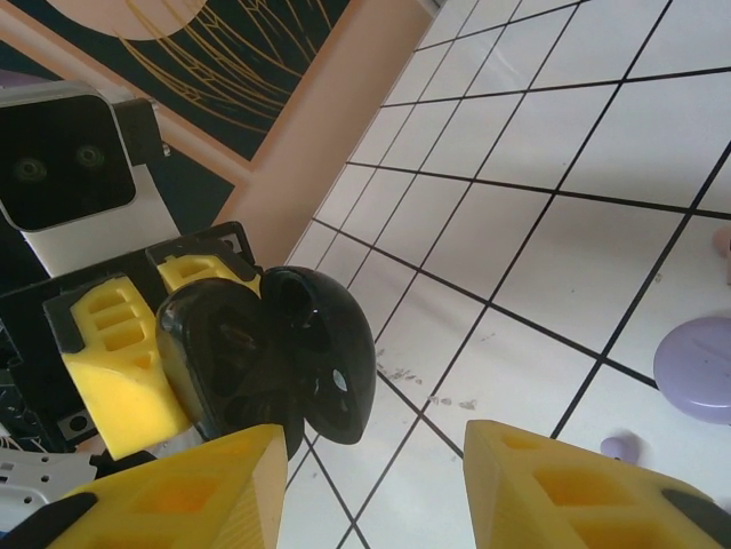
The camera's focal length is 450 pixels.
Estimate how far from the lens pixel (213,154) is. Roughly 67.4 cm.
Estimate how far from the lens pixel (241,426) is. Roughly 9.9 cm.
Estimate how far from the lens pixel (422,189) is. Roughly 49.4 cm.
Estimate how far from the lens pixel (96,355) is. Roughly 12.1 cm.
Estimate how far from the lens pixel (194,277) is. Roughly 15.3 cm.
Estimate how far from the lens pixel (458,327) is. Roughly 36.0 cm.
